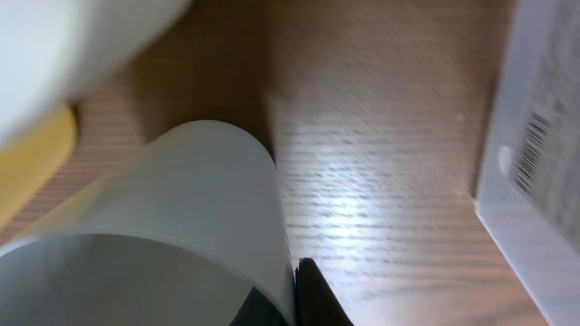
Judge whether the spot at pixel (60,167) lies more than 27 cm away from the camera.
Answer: no
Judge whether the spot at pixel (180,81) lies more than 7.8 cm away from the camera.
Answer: yes
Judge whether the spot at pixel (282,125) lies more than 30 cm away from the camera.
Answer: no
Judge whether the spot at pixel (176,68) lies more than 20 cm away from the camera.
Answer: no
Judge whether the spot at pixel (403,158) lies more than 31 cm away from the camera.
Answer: no
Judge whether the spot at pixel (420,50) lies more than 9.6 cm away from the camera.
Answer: yes
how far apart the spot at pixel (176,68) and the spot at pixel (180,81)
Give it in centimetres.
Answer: 0.5
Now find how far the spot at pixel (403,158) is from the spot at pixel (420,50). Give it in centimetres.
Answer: 4.6
